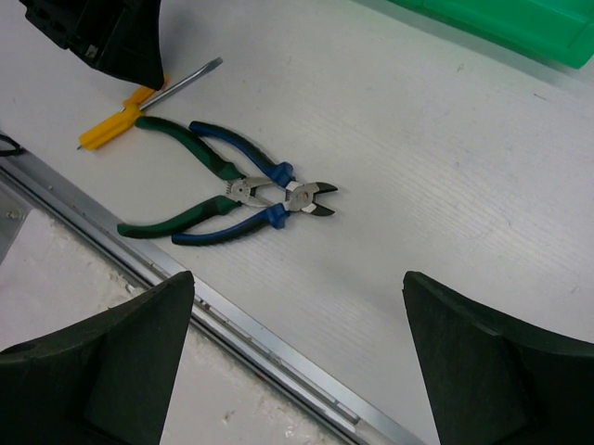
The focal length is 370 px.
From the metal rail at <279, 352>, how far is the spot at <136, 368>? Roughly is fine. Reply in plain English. Straight line: 224 millimeters.
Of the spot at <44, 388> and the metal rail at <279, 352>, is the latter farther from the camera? Yes.
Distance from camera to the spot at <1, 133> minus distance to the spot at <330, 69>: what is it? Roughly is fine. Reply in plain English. The spot at <1, 133> sits 85 millimeters further back.
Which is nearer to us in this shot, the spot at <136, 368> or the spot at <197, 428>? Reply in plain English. The spot at <136, 368>.
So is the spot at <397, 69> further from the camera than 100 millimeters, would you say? Yes.
